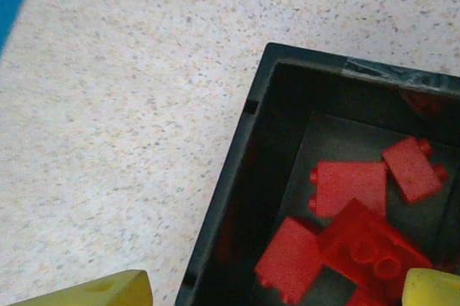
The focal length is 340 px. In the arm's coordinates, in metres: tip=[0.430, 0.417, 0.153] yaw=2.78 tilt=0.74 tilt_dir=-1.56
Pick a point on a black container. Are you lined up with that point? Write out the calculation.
Black container: pixel (228, 237)
Where the gripper would land if lowered vertically: (325, 265)
Gap right in the image: about -0.048 m
Gap up in the image: about 0.014 m
Image right, in the arm's axes = (cos(yaw), sin(yaw)) = (cos(2.78), sin(2.78)) = (-0.935, 0.354)
Image up, in the arm's axes = (-sin(yaw), cos(yaw)) = (-0.354, -0.935)
Move = gap right * image right + gap up * image up = -0.048 * (-0.935, 0.354) + 0.014 * (-0.354, -0.935) = (0.040, -0.030) m
Goal = tip + move = (0.430, 0.417) + (0.040, -0.030) = (0.470, 0.387) m
Length of the move = sqrt(0.040^2 + (-0.030)^2) = 0.050 m
Lined up (within 0.02 m)? 0.050 >= 0.02, so no
